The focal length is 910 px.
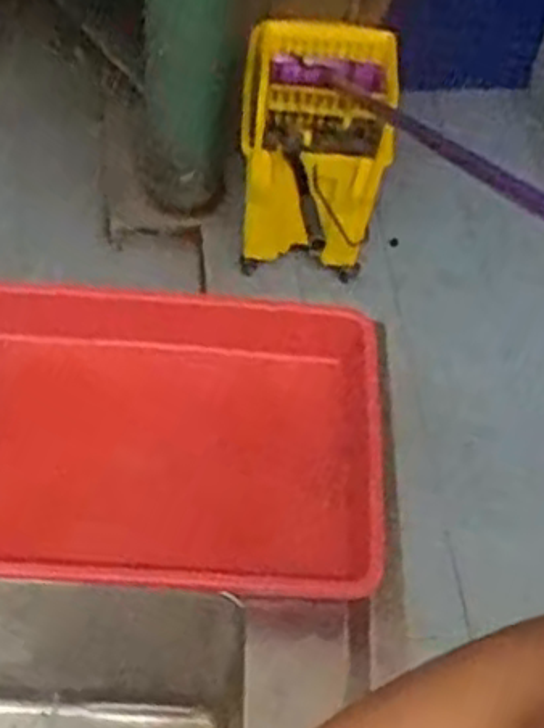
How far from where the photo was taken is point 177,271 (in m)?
2.153

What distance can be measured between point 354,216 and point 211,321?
110.2 cm

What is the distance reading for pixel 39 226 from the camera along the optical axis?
215.9 cm

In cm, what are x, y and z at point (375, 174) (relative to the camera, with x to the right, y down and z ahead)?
(18.0, -32.2, 176.3)

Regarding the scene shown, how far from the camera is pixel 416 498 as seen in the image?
1.667 meters

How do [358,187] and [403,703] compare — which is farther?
[358,187]

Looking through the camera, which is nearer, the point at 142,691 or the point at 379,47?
the point at 142,691

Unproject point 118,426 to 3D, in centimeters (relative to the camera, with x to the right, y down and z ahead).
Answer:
(-13.8, 5.6, 82.3)

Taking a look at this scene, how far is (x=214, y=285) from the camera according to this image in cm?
215.7

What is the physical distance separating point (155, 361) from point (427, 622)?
1053 millimetres

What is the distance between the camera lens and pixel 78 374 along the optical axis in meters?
0.807

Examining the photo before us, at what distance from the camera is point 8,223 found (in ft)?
7.013

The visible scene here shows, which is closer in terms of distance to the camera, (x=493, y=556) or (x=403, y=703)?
(x=403, y=703)

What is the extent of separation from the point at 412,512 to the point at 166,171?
895 mm

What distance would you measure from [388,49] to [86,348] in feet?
3.889

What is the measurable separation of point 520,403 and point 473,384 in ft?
0.544

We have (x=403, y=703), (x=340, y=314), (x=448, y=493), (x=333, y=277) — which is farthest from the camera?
(x=333, y=277)

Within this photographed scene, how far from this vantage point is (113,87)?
1.993 m

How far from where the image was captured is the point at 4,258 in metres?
2.136

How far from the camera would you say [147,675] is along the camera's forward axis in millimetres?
873

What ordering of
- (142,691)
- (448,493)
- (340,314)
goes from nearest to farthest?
(340,314), (142,691), (448,493)

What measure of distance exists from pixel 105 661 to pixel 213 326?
0.347m

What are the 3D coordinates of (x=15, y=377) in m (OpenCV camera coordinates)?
(-0.225, 0.012, 0.801)
